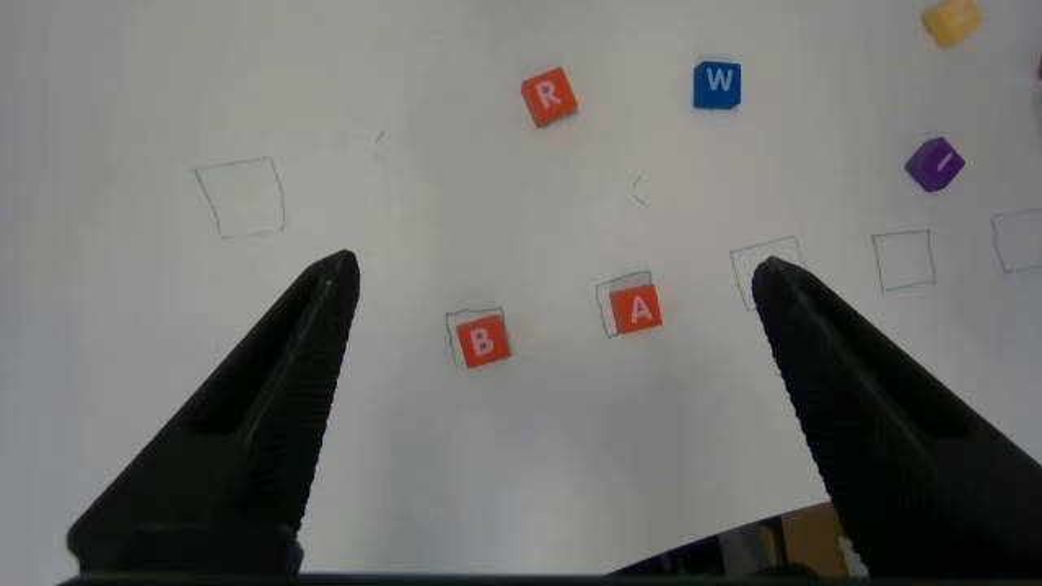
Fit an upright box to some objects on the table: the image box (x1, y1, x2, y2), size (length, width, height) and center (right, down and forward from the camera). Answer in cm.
1. blue letter block: [694, 62, 741, 109], [3.2, 3.1, 1.7], [14.2, -15.1, 38.8] cm
2. purple letter block: [905, 137, 965, 192], [3.3, 3.3, 1.6], [32.4, -10.1, 41.7] cm

